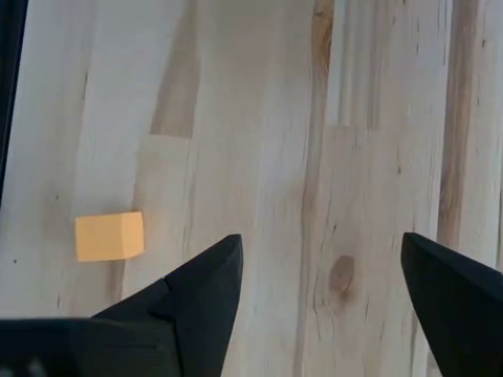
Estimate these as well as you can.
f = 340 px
Is the orange block seen at x=109, y=234 small enough across to fit a 5 cm opening?
yes
